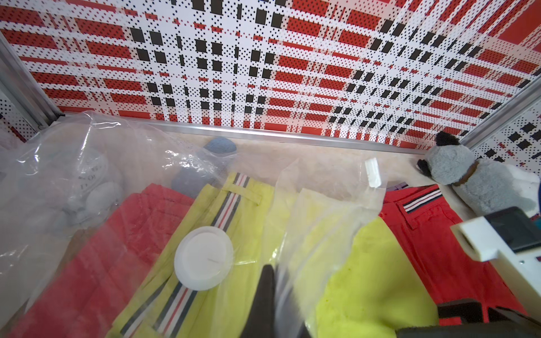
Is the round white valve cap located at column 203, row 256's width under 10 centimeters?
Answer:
yes
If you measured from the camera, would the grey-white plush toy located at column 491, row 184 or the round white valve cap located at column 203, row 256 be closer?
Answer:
round white valve cap
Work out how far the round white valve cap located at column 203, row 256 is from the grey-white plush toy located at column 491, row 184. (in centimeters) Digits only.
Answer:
65.6
